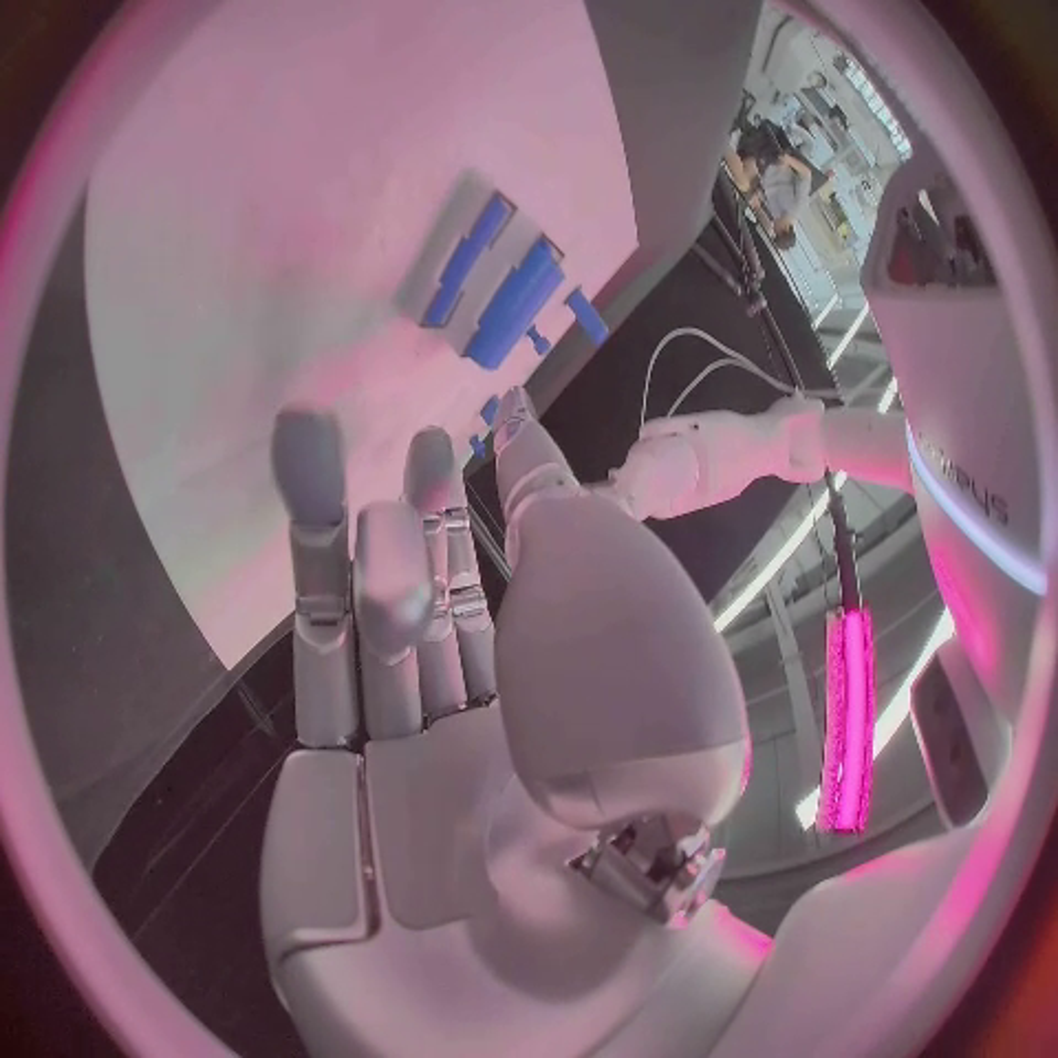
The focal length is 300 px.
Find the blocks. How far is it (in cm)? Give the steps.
Location: (512, 298)
Edge pixels: (476, 363), (555, 249)
Size in pixels = sqrt((555 - 476)**2 + (363 - 249)**2) = 139 px
Physical size ~ 6.3 cm
Distance from the camera = focal length * physical size / size in pixels = 300 * 6.3 / 139 = 13.6 cm
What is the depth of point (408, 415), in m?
0.190
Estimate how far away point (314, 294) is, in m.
0.071
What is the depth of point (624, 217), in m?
0.187
